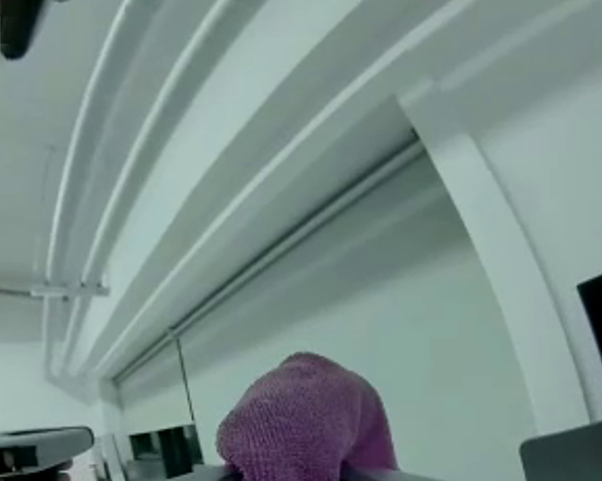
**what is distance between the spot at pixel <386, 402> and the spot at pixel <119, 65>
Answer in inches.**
46.5 inches

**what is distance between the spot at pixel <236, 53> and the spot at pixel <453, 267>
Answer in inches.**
41.8 inches

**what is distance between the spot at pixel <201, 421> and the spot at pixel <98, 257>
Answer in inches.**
42.3 inches

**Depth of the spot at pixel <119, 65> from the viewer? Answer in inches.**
27.6 inches

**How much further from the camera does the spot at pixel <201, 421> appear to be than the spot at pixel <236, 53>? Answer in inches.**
17.5 inches

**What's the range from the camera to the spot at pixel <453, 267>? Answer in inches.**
31.3 inches

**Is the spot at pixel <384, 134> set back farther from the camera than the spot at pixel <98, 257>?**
no

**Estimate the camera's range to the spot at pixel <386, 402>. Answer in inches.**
33.5 inches

